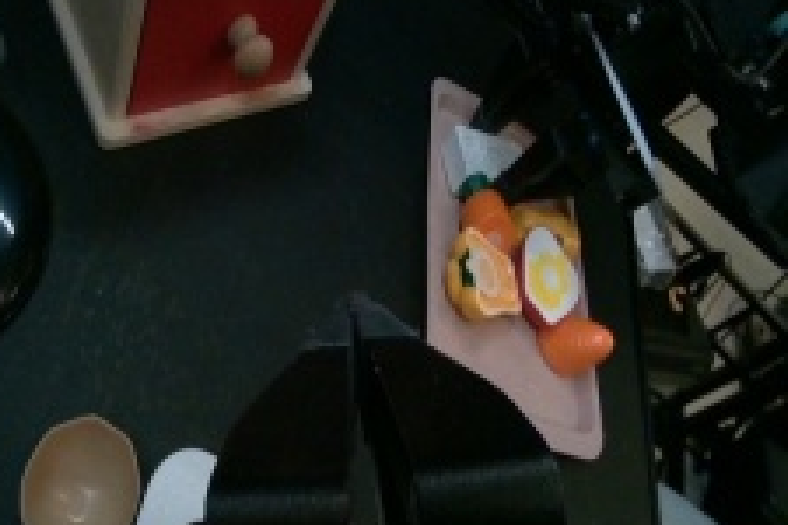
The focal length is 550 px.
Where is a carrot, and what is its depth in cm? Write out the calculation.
Pixel: (572, 348)
Opposite edges: (545, 360), (604, 330)
Apparent span = √((604 - 545)² + (360 - 330)²) = 66 px
Physical span ≈ 4.3 cm
Depth = focal length · physical span / apparent span = 550 · 4.3 / 66 = 35.8 cm
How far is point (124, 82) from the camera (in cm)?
27.2
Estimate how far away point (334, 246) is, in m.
0.34
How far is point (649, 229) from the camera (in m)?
0.86
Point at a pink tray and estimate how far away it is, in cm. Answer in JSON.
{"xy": [499, 351], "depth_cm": 36.6}
